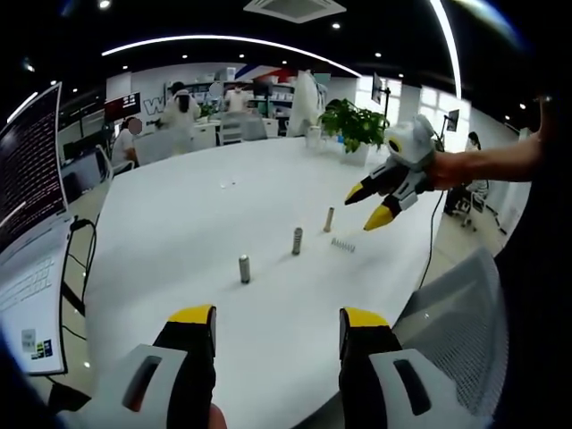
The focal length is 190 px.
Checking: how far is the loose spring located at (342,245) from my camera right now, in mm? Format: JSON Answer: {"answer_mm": 384}
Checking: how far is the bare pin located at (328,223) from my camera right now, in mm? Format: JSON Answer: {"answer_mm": 413}
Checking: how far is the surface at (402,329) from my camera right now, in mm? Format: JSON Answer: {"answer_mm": 235}
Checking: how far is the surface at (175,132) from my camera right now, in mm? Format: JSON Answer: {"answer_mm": 1114}
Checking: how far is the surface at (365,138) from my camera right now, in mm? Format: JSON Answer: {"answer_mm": 798}
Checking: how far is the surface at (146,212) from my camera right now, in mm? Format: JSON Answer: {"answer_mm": 453}
